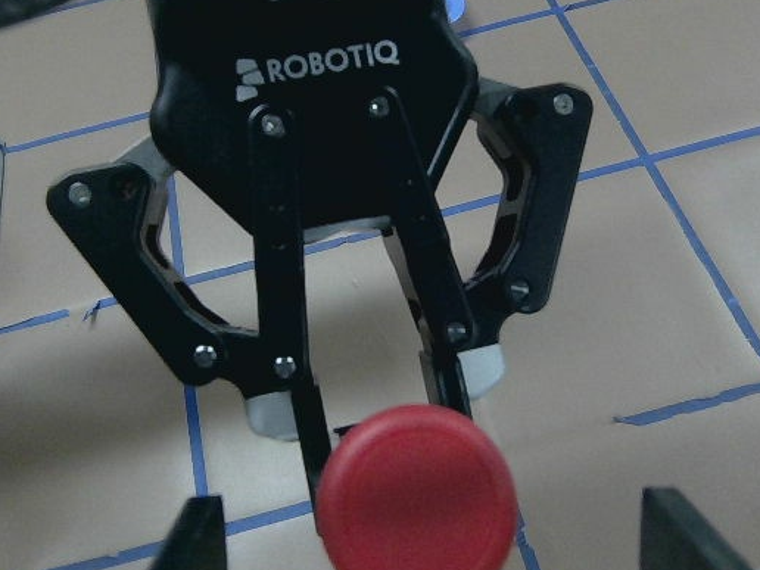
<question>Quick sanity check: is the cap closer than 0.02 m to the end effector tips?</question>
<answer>Nope.</answer>
